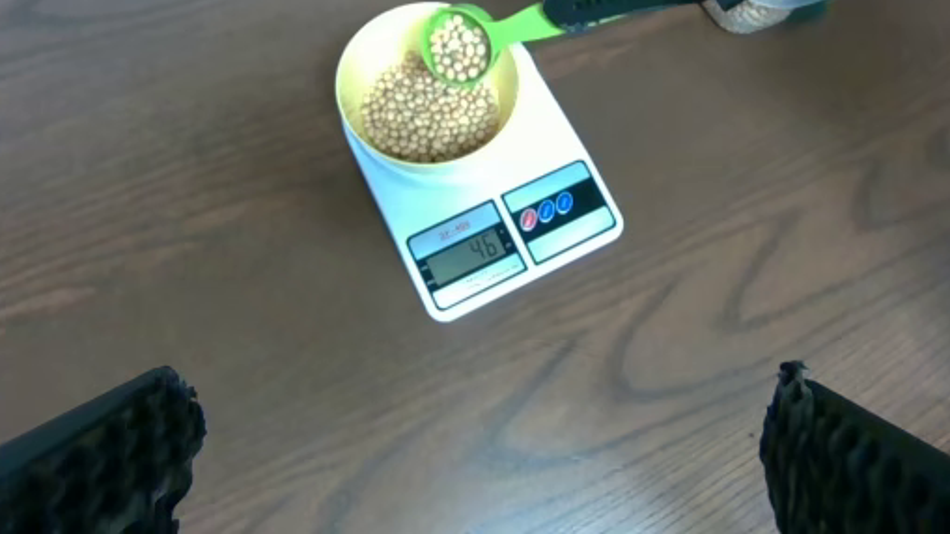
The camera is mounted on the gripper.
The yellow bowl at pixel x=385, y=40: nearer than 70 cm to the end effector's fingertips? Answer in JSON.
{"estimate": true}
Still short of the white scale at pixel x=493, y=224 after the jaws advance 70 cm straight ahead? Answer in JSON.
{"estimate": false}
